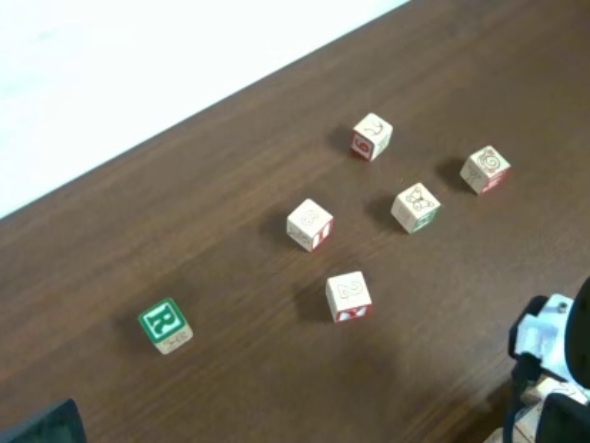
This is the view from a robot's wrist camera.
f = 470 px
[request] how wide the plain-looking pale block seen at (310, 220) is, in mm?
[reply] 38 mm.
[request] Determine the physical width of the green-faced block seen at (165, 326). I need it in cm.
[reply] 3.0 cm.
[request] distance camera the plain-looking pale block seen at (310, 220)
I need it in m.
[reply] 0.419 m.
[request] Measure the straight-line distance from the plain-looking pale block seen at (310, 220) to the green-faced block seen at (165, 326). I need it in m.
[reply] 0.154 m.
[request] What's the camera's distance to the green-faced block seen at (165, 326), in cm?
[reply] 37.0 cm.
